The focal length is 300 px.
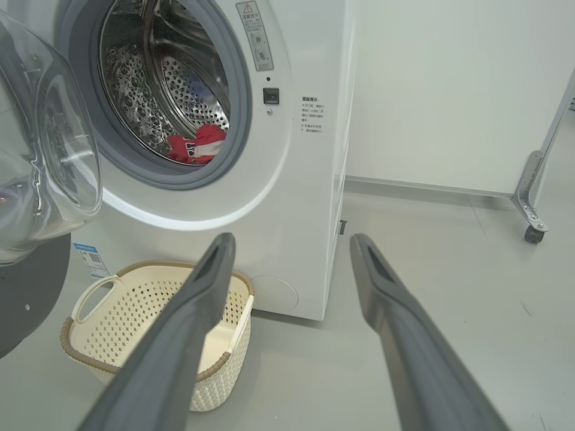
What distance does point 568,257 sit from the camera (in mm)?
794

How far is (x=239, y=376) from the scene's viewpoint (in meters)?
0.516

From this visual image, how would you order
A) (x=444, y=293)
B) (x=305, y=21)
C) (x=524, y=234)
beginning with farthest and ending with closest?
(x=524, y=234) → (x=444, y=293) → (x=305, y=21)

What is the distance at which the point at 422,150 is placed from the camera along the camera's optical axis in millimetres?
938

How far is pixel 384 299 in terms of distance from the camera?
7.6cm

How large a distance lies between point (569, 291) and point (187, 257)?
87.8 cm

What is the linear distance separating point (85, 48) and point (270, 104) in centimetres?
31.7

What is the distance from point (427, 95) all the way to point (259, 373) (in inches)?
32.67

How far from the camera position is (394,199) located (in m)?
1.053

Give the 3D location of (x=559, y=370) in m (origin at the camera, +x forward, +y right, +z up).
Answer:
(0.532, 0.500, -0.285)

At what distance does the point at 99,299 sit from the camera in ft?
1.666

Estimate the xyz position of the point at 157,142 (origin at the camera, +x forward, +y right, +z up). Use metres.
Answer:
(0.574, -0.257, 0.145)

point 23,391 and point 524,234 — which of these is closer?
point 23,391

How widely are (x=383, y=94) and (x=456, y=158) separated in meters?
0.309

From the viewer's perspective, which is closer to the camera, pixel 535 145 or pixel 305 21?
pixel 305 21

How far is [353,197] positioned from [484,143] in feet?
1.379

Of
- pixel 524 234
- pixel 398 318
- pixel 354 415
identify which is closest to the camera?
pixel 398 318

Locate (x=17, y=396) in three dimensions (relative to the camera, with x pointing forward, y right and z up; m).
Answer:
(0.474, -0.466, -0.314)

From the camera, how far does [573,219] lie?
0.950m

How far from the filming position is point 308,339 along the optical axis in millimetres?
581

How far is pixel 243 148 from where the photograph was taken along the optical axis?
434 mm

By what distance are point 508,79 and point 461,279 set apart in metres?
0.539
